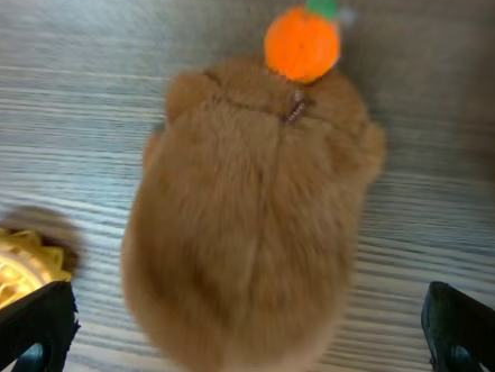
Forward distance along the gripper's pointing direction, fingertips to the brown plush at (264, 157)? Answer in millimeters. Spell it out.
Seventeen millimetres.
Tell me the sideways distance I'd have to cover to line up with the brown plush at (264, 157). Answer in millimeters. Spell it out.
Right four millimetres.
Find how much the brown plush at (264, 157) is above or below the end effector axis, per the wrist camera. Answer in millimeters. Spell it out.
Up thirty-three millimetres.
